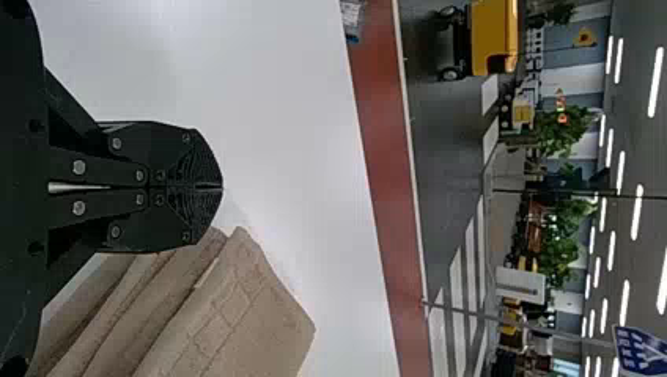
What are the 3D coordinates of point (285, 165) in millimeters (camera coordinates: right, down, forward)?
(-56, -25, 400)

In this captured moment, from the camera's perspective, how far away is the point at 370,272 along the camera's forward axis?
23.42 inches

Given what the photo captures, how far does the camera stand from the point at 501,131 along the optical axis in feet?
26.399

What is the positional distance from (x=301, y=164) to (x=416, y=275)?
10.490ft

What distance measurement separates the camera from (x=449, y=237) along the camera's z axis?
14.183 feet

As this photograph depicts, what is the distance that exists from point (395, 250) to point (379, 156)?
34.16 inches

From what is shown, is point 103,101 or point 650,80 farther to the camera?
point 650,80

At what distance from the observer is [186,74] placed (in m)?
0.288

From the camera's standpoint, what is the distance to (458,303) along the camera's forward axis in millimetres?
4832

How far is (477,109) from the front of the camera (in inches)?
223.33

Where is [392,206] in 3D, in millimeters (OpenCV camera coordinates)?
(484, 160, 2810)

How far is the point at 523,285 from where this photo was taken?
6.785 m

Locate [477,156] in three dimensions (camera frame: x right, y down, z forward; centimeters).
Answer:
(244.3, -52.6, 577.6)

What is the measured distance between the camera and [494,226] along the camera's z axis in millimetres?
7101

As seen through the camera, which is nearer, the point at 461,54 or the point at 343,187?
the point at 343,187

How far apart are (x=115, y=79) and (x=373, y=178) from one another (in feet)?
7.594

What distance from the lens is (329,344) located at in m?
0.495

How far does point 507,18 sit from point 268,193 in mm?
3759

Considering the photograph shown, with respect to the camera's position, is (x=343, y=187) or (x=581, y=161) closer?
(x=343, y=187)

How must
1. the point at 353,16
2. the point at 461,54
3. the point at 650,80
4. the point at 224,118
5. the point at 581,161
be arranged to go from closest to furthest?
the point at 224,118, the point at 353,16, the point at 461,54, the point at 650,80, the point at 581,161

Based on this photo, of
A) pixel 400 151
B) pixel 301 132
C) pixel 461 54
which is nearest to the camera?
pixel 301 132

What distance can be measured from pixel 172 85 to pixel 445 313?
185.05 inches

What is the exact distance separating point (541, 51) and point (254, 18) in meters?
13.418
